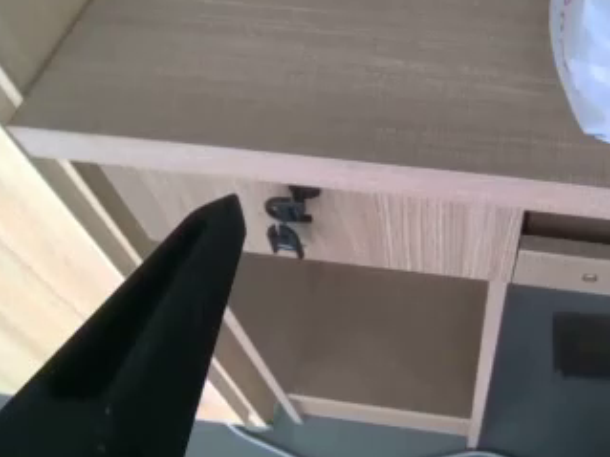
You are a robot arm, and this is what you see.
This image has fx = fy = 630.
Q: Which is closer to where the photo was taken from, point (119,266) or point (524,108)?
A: Point (524,108).
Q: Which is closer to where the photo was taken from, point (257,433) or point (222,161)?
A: Point (222,161).
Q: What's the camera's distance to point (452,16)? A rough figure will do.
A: 0.45 m.
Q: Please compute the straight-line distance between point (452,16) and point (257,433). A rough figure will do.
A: 0.80 m.
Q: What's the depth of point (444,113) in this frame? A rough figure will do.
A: 0.39 m.
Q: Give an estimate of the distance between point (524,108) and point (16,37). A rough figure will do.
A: 0.32 m.
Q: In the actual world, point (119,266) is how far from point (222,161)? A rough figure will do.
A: 0.23 m.
